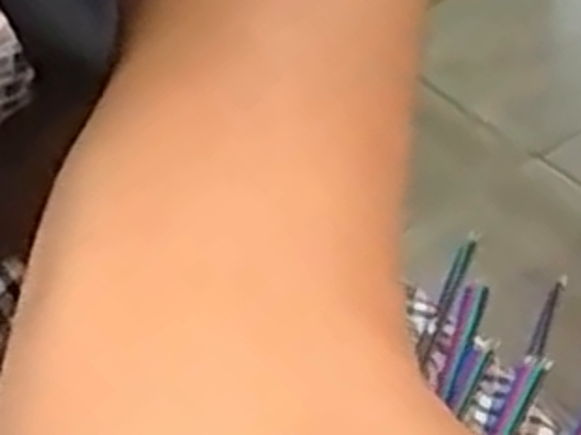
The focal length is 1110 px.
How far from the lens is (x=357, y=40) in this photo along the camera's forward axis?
0.698 feet

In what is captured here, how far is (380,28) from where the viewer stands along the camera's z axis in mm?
220

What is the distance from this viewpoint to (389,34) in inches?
8.72

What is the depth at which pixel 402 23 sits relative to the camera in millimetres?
227

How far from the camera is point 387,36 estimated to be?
220mm

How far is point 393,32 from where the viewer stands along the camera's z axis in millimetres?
223
